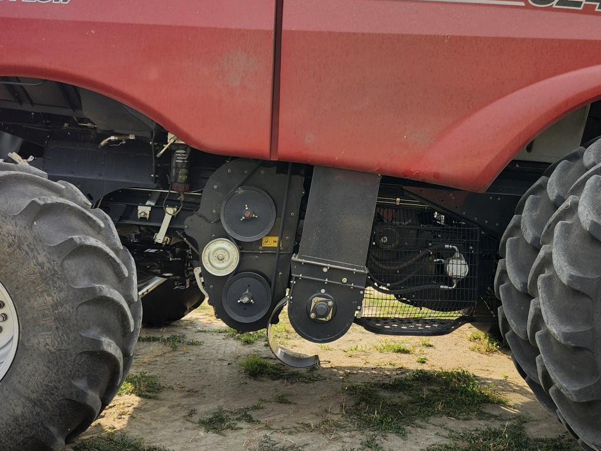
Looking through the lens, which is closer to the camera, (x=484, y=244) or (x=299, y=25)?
(x=299, y=25)

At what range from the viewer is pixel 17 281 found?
3.15m

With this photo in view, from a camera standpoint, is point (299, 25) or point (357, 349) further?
point (357, 349)

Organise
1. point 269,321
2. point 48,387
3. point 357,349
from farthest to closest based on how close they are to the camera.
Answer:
point 357,349 → point 269,321 → point 48,387

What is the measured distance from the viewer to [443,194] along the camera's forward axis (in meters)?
3.74

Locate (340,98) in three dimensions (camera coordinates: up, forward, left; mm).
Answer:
(534, 3314, -168)

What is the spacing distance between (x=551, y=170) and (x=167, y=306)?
10.3ft

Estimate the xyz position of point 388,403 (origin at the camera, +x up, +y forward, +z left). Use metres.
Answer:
(-0.94, 4.35, -0.47)

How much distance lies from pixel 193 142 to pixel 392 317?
54.6 inches

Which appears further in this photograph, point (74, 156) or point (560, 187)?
point (74, 156)

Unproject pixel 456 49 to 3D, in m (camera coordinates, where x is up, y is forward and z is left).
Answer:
(0.74, 3.28, -0.65)

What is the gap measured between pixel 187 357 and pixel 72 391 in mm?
2098

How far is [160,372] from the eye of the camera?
4.89 metres

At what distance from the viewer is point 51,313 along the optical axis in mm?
3137

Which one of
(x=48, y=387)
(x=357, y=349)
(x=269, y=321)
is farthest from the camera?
(x=357, y=349)

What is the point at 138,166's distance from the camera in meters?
3.96

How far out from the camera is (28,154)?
4320 mm

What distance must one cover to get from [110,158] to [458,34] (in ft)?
5.94

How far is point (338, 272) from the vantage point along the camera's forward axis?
354 centimetres

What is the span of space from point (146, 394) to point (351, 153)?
1.91 metres

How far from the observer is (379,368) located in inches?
202

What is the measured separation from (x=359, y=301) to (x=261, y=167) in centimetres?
75

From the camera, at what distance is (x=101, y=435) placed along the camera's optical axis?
3.74 metres
